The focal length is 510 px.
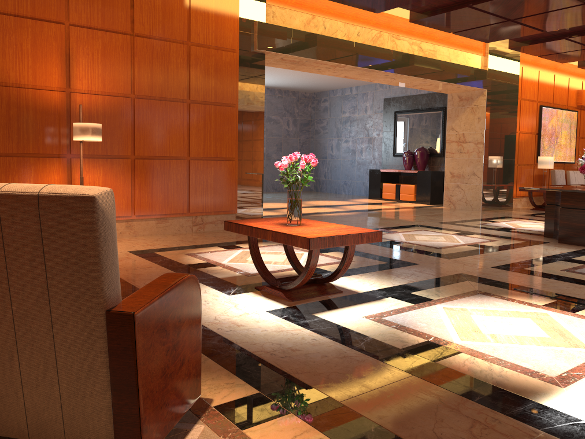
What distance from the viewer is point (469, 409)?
225 cm

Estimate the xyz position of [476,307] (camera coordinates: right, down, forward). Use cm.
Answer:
(135, 65, 381)

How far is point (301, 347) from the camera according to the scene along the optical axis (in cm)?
295

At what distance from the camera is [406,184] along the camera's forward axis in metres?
14.3

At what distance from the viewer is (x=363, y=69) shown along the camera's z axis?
9201mm

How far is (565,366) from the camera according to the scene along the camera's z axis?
2.73 meters

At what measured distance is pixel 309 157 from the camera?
13.5 feet

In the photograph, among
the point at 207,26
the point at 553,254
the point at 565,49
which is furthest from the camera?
the point at 565,49

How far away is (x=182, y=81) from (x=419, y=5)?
143 inches

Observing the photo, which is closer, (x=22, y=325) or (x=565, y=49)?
(x=22, y=325)

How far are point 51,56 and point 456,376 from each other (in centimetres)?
574

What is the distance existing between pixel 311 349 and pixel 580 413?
132 centimetres

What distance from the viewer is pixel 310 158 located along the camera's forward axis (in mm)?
4109

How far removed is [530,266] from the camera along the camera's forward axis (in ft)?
17.6

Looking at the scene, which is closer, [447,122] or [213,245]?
[213,245]

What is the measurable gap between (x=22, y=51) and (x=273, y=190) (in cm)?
1179

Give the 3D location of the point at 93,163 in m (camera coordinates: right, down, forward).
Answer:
(-2.52, -0.71, 6.46)

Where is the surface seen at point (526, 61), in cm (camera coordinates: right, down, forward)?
(572, -387, 1240)

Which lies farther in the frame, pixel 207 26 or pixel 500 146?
pixel 500 146

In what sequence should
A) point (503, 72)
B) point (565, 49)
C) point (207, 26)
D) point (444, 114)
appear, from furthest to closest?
point (444, 114), point (503, 72), point (565, 49), point (207, 26)

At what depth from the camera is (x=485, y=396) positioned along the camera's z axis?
2.37 m

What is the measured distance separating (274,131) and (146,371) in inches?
622

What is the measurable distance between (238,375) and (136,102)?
5084 mm
